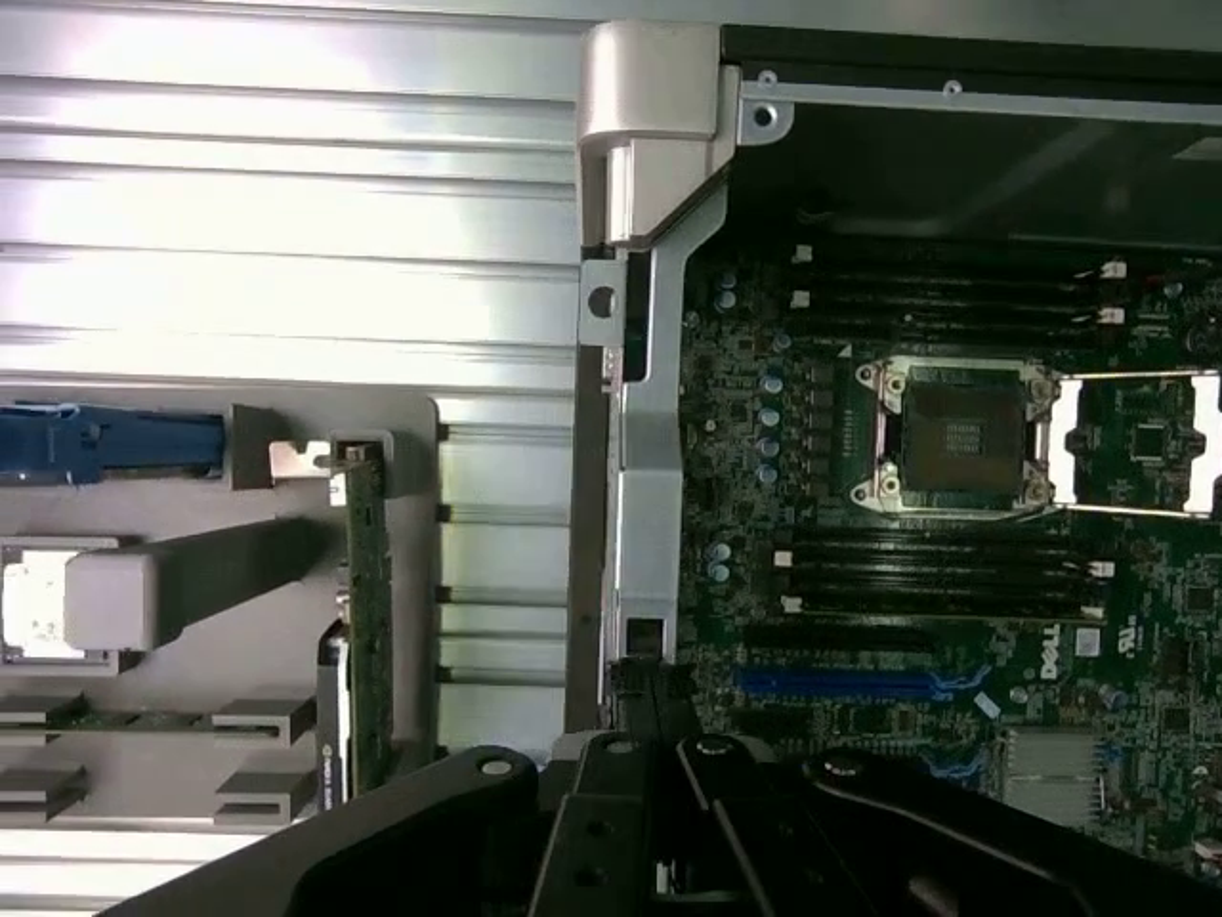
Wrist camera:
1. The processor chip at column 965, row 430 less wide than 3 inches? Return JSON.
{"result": true}
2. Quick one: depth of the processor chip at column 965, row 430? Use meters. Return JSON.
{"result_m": 0.350}
